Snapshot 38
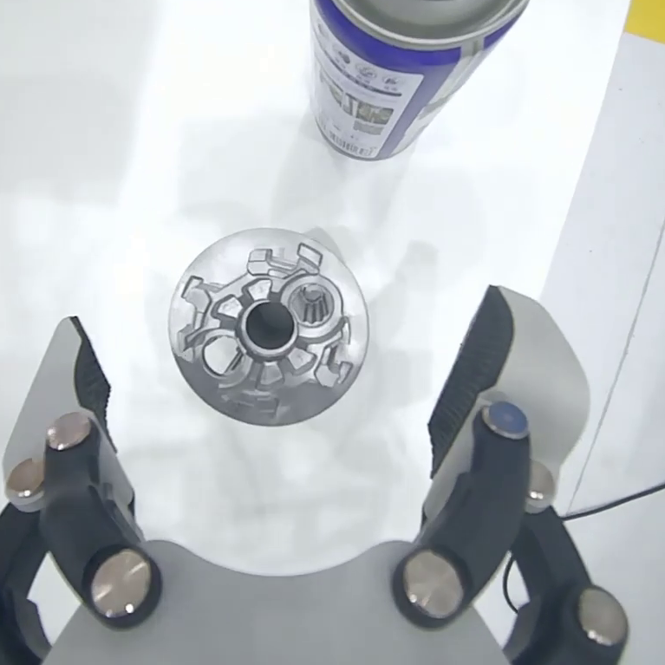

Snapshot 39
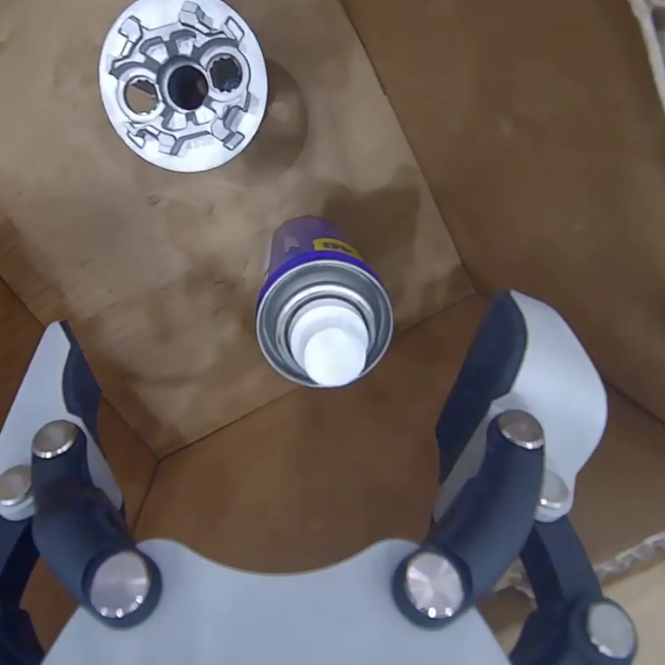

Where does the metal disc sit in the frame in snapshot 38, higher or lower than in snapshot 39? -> Lower.
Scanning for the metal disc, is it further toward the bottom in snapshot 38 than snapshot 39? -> Yes.
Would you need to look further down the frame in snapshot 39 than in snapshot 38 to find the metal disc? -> No.
